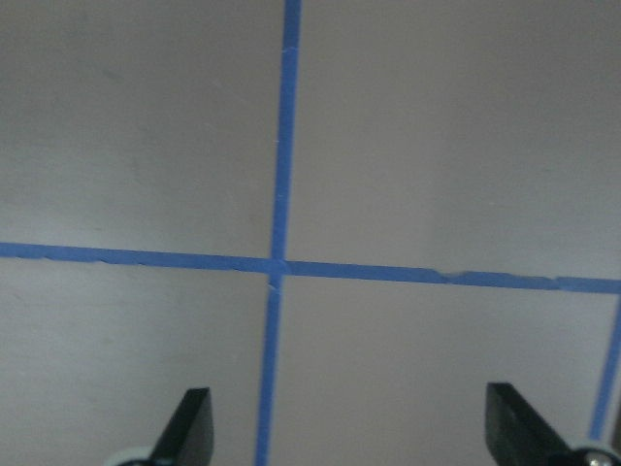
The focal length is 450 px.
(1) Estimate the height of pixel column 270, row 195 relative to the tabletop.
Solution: 0 millimetres
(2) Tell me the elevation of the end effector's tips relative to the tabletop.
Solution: 144 millimetres
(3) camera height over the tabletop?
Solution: 290 millimetres
